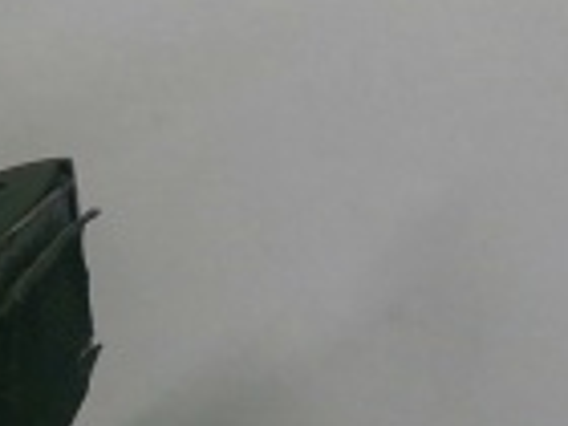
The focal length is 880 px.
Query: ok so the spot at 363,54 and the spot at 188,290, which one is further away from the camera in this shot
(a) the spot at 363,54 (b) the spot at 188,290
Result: a
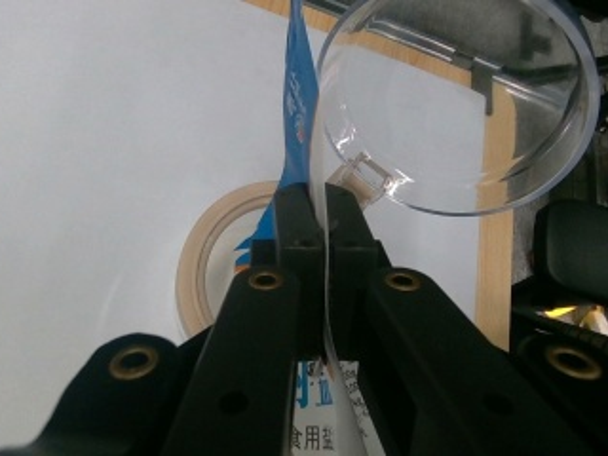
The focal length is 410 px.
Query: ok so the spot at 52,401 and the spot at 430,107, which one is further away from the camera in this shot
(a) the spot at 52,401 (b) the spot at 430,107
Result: b
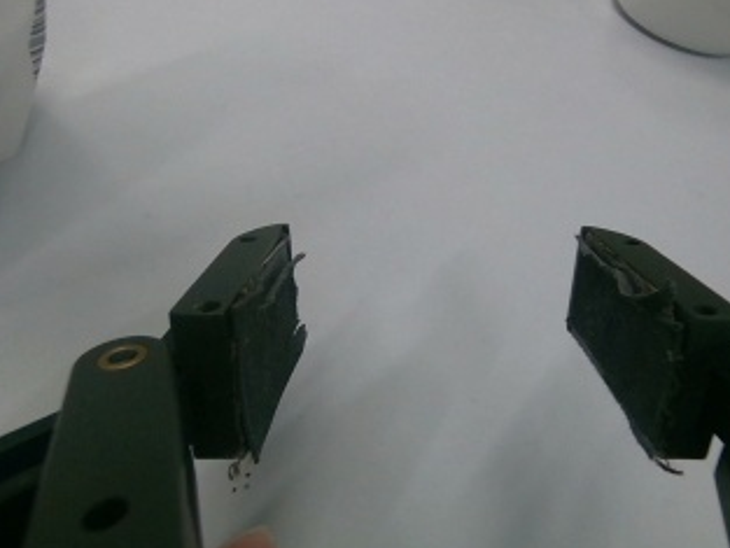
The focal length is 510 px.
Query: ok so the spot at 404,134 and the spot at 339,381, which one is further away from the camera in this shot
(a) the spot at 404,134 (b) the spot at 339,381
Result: a
